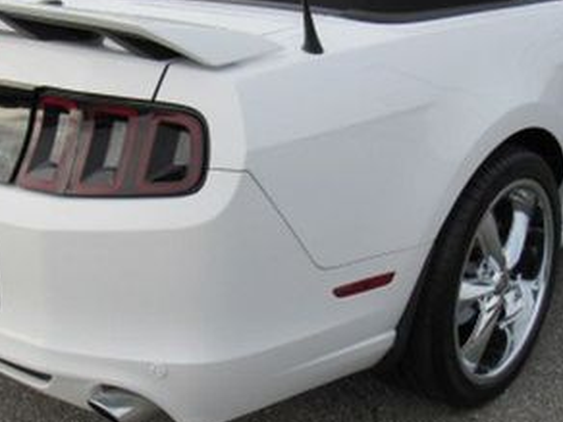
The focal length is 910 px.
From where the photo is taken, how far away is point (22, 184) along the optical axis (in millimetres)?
2024

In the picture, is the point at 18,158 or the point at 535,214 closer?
the point at 18,158

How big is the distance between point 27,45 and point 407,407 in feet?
4.87

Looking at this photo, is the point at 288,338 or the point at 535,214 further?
the point at 535,214

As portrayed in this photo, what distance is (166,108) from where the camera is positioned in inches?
74.0

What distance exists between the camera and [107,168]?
6.36 ft

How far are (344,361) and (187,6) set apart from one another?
1.11 metres

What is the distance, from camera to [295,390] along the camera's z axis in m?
2.15

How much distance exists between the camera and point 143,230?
187cm

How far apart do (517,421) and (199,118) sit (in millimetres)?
1377

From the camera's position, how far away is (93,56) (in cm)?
197

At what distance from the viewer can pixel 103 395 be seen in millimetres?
2027

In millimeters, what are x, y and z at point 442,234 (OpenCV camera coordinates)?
(419, 60, 2374)

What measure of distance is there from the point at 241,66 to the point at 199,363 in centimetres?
63

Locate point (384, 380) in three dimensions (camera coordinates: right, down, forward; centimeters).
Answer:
(29, 48, 260)

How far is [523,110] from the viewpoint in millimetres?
2525

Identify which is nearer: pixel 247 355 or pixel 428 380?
pixel 247 355

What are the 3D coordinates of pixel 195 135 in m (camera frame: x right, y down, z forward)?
(-0.18, -0.15, 1.86)

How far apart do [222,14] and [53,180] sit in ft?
2.42

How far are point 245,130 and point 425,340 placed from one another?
2.88ft

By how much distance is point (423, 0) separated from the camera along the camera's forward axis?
8.26 feet
